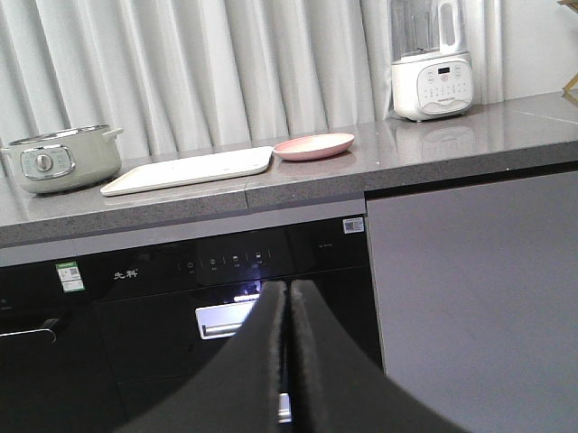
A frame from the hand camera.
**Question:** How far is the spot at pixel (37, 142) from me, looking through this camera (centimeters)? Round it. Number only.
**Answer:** 105

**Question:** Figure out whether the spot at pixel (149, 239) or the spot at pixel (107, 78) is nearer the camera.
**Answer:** spot at pixel (149, 239)

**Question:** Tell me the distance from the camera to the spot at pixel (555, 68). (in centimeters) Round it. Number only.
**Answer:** 139

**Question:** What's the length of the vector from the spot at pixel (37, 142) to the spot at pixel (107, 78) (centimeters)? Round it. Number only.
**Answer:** 46

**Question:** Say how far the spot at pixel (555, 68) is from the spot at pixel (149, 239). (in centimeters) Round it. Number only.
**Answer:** 130

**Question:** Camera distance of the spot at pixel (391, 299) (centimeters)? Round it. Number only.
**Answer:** 94

